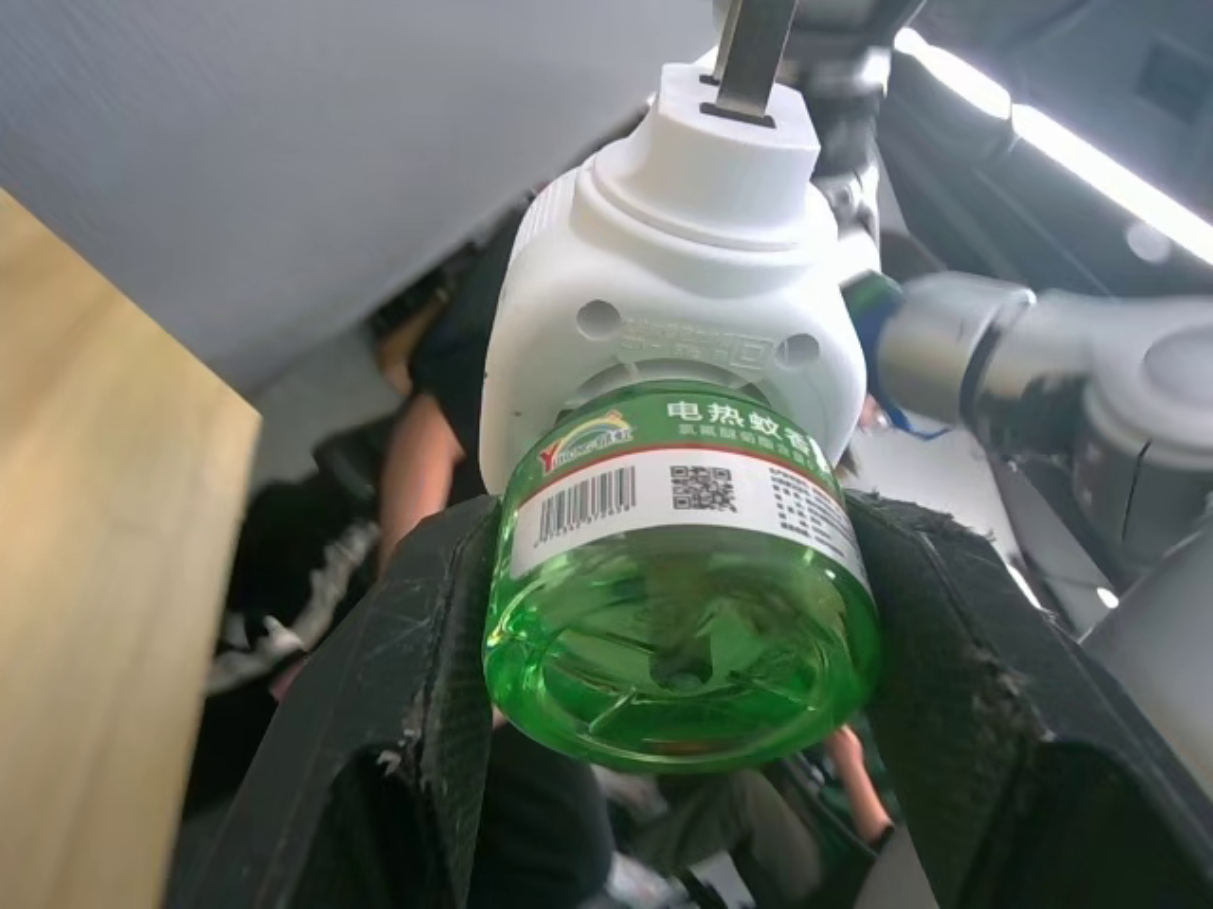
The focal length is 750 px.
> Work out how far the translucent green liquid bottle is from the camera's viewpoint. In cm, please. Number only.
7.4
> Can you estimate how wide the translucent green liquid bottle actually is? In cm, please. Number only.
3.8
